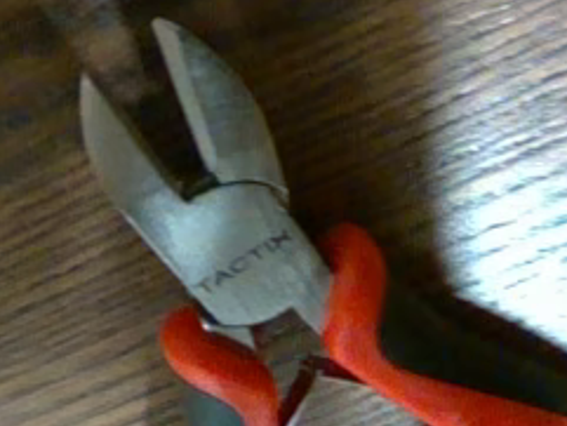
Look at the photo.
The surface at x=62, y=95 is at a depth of 73 mm.
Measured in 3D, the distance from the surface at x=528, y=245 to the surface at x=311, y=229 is 24 mm.
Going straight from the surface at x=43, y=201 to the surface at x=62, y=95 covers 11 mm.
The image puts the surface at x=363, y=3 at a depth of 76 mm.
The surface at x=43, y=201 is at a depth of 77 mm.
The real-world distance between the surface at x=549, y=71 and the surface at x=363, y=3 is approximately 21 mm.
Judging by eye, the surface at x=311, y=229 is 85 mm from the camera.
